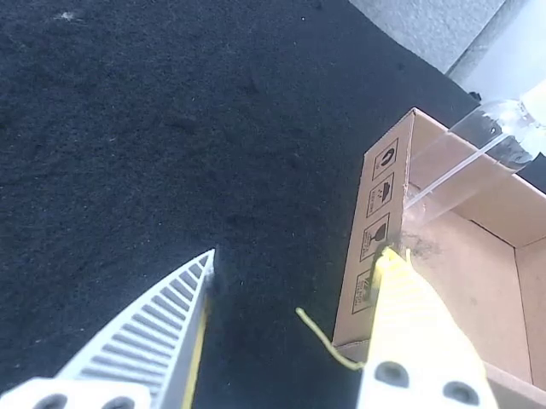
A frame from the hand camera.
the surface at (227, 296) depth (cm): 19.8
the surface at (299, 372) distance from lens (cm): 19.5
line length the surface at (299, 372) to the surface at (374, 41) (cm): 32.1
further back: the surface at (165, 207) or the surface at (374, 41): surface at (374, 41)
